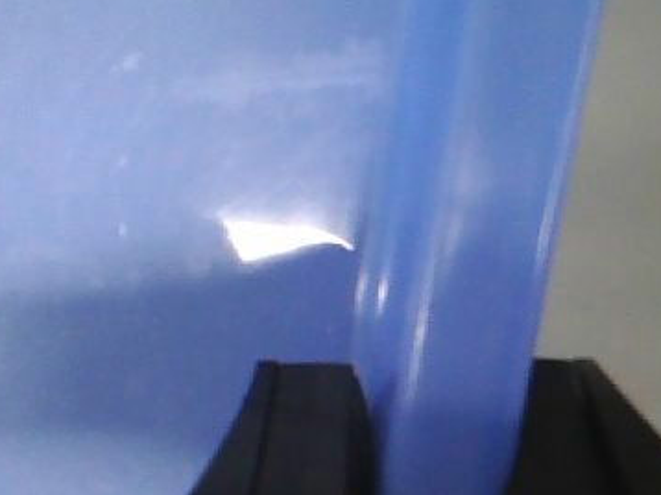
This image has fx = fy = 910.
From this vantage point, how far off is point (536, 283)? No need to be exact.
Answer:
9 cm.
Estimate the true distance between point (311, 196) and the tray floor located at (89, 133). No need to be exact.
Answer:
4 cm.
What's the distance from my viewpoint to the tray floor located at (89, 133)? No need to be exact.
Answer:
15 cm.
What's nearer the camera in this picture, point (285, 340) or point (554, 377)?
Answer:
Point (554, 377).
